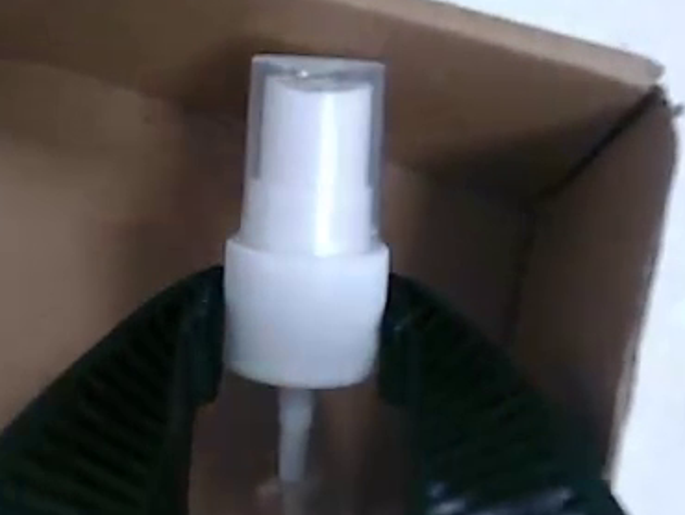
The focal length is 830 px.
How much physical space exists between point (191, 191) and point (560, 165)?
69mm

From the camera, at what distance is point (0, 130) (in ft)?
0.53

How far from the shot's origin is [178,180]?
16.0 cm

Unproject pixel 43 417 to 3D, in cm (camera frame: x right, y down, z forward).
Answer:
(-3.6, 1.9, 10.0)

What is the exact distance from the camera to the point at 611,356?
0.349 feet

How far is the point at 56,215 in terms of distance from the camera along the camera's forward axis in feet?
0.52

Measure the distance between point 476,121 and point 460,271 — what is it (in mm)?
35

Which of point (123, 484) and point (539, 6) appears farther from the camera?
point (539, 6)

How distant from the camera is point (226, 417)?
149mm

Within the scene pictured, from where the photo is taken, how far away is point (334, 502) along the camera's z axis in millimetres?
146

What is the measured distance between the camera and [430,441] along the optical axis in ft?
0.32

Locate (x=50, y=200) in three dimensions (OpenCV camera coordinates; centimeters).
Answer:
(-5.6, -1.1, 15.8)

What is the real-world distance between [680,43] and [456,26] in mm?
78

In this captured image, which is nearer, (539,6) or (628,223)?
(628,223)

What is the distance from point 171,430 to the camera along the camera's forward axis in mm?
100

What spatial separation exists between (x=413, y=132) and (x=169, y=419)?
2.63 inches

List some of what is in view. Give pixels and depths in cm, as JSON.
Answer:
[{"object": "capped bottle", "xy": [306, 267], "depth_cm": 11.8}]
